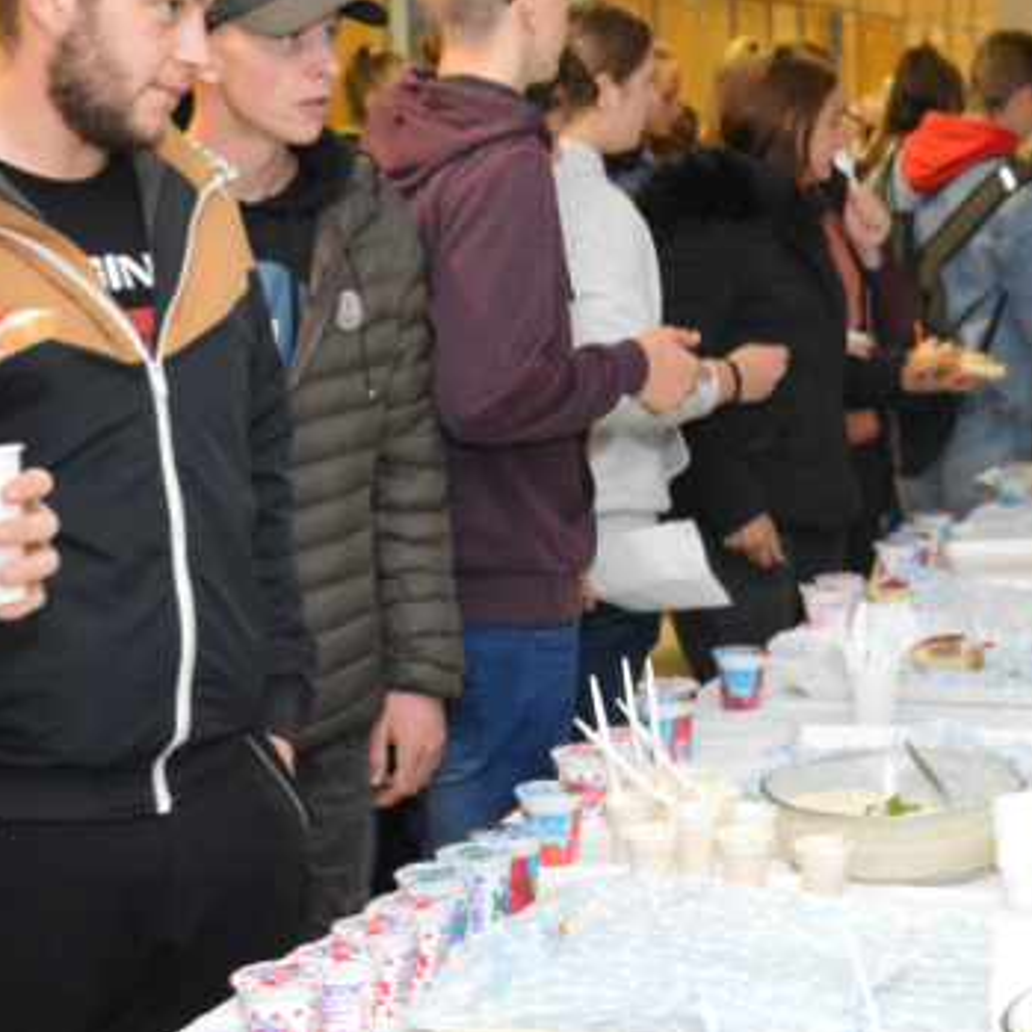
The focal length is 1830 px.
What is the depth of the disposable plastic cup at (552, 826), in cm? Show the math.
Edges: (549, 779), (549, 867)
True span ~ 9.4 cm
Apparent span = 867 - 779 = 88 px
Distance from the camera = focal length * true span / apparent span = 1830 * 9.4 / 88 = 195.5 cm
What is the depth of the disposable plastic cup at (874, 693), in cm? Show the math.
Edges: (874, 662), (874, 725)
True span ~ 8.4 cm
Apparent span = 725 - 662 = 63 px
Distance from the camera = focal length * true span / apparent span = 1830 * 8.4 / 63 = 244.0 cm
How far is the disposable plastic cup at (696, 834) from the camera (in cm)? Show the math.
Edges: (701, 799), (699, 878)
True span ~ 8.1 cm
Apparent span = sqrt((701 - 699)**2 + (878 - 799)**2) = 79 px
Distance from the camera = focal length * true span / apparent span = 1830 * 8.1 / 79 = 187.6 cm
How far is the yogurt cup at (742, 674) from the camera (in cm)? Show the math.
Edges: (739, 644), (739, 711)
True span ~ 9.3 cm
Apparent span = 711 - 644 = 67 px
Distance from the camera = focal length * true span / apparent span = 1830 * 9.3 / 67 = 254.0 cm
